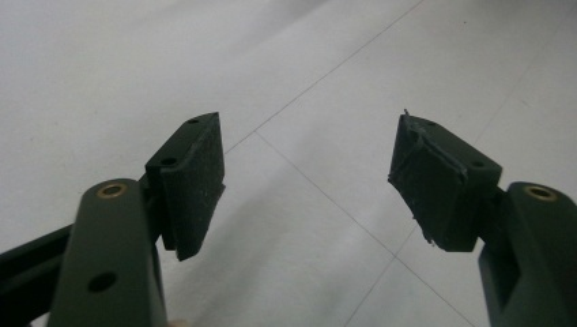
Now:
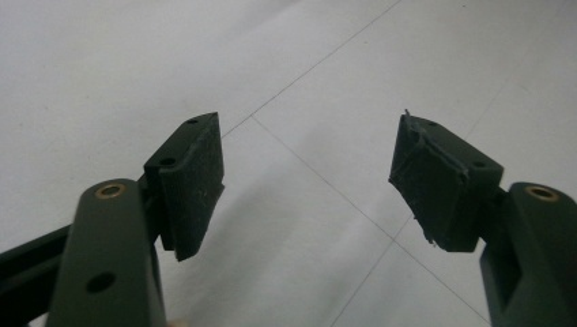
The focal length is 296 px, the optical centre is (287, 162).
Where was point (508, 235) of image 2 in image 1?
on the gripper
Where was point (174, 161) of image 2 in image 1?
on the gripper
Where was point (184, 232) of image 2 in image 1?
on the gripper
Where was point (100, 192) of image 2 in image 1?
on the gripper
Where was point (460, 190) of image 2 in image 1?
on the gripper
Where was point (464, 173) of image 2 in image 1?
on the gripper
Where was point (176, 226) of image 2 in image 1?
on the gripper
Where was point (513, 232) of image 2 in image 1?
on the gripper
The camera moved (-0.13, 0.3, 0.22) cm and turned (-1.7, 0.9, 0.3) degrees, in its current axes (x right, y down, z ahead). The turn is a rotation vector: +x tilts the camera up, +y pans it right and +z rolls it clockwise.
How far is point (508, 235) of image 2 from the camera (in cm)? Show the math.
Same point in image 1: it moves with the camera, so can't triangulate
Depth by eye ≈ 6.5 cm
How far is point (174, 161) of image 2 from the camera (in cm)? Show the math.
Same point in image 1: it moves with the camera, so can't triangulate
Depth by eye ≈ 7.7 cm
